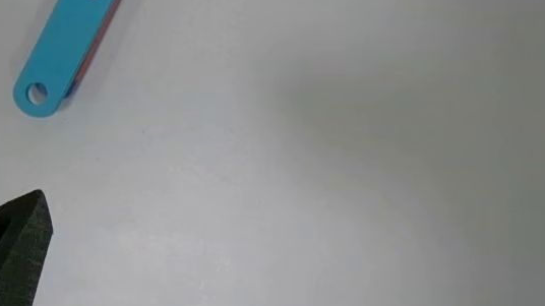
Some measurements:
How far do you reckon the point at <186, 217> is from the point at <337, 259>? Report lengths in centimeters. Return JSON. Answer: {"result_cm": 7}
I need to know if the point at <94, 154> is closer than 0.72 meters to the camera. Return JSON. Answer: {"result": true}
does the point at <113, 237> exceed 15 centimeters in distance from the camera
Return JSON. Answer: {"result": true}
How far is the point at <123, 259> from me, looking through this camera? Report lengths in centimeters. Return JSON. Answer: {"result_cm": 30}
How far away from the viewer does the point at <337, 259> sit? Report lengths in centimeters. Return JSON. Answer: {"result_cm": 29}
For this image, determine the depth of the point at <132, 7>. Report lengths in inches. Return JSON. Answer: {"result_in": 11}
